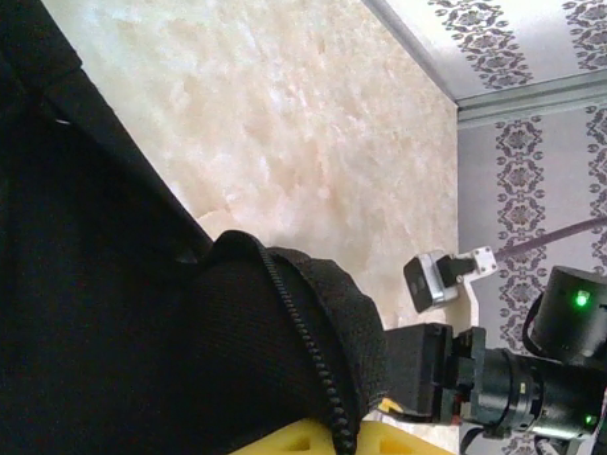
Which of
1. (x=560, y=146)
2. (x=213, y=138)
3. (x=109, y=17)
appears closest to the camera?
(x=109, y=17)

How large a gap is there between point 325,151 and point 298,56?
0.263ft

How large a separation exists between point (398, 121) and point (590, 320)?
0.329 meters

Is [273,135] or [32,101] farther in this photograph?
[273,135]

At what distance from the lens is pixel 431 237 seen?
0.649 m

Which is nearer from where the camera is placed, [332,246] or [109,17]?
[109,17]

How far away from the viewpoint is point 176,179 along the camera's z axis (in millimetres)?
313

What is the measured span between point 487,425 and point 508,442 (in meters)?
0.461

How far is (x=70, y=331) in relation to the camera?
20.8 cm

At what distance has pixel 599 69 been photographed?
716 millimetres

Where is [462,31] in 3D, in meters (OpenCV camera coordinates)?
(0.199, -0.245, 0.649)

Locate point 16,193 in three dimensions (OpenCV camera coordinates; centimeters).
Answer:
(-11.3, -1.3, 21.3)

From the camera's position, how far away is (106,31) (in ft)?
0.932

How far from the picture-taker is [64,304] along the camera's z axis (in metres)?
0.210

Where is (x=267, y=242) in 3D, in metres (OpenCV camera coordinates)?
(-0.025, 0.011, 0.379)

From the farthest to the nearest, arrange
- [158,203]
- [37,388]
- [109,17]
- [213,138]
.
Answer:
1. [213,138]
2. [109,17]
3. [158,203]
4. [37,388]

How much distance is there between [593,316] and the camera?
32.9 cm

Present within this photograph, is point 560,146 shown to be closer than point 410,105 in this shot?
No

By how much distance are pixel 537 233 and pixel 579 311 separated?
0.463m

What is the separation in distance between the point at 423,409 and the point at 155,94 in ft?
0.831

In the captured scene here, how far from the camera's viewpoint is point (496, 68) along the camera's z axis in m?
0.733

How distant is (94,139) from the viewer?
220mm

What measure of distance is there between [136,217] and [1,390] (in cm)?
8.4
